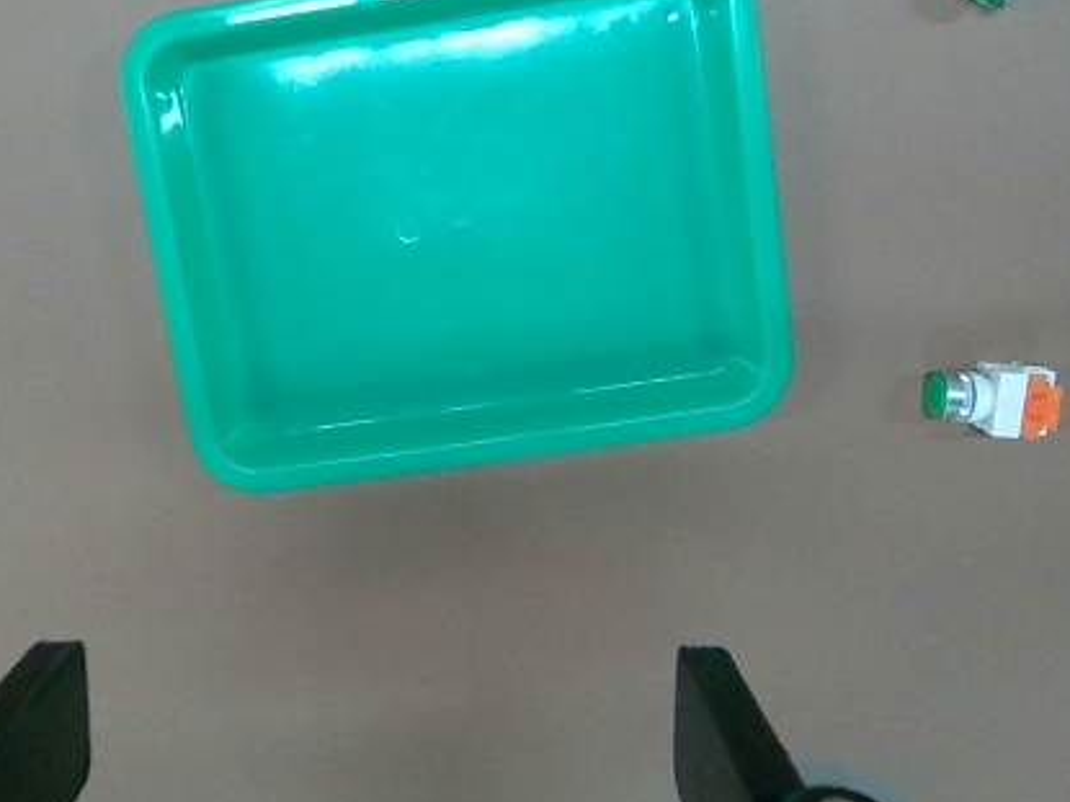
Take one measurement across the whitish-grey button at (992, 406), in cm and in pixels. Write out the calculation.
True size ≈ 4.1 cm
Opposite edges: (992, 364), (992, 437)
Size in the image = 437 − 364 = 73 px
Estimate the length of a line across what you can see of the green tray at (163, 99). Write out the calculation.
True size ≈ 34.3 cm
Opposite edges: (149, 231), (769, 144)
Size in the image = √((769 − 149)² + (231 − 144)²) = 626 px
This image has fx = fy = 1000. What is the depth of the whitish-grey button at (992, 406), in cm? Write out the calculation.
Distance from the camera = focal length × true size / size in the image = 1000 × 4.1 / 73 = 56.2 cm
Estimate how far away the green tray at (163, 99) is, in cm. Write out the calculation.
Distance from the camera = focal length × true size / size in the image = 1000 × 34.3 / 626 = 54.8 cm
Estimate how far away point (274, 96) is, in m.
0.565
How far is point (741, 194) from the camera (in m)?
0.551
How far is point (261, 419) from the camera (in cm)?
60.0
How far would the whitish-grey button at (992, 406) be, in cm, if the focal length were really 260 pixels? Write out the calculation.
Distance from the camera = focal length × true size / size in the image = 260 × 4.1 / 73 = 14.6 cm
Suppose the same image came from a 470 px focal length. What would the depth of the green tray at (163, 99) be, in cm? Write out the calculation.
Distance from the camera = focal length × true size / size in the image = 470 × 34.3 / 626 = 25.8 cm
